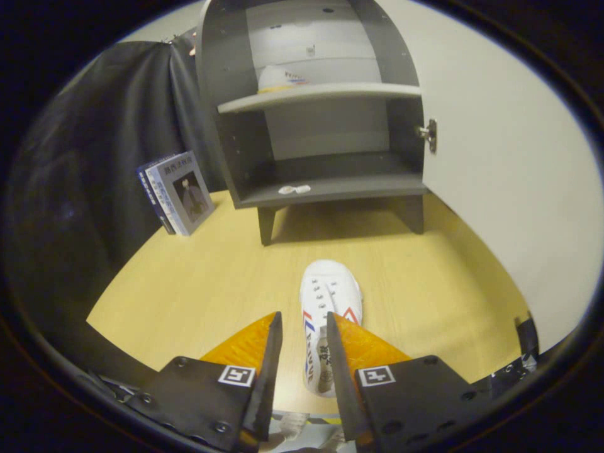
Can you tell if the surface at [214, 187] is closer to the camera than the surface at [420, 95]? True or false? false
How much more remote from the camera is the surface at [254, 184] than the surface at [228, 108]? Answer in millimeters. 158
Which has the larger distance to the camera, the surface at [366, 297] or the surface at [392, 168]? surface at [392, 168]
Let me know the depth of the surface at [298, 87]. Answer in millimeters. 238
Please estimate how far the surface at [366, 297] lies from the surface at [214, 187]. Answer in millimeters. 770
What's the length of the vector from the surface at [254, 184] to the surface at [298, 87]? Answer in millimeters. 241
